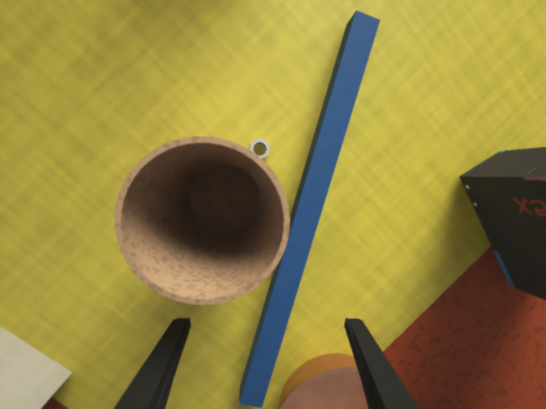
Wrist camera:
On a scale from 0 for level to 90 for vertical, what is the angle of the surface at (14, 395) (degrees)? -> 90
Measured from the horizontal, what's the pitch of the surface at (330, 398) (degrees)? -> 0
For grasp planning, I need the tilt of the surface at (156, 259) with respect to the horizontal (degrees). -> 88
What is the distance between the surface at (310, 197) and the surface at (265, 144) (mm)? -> 36
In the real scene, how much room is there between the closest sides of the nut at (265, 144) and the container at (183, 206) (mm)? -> 7
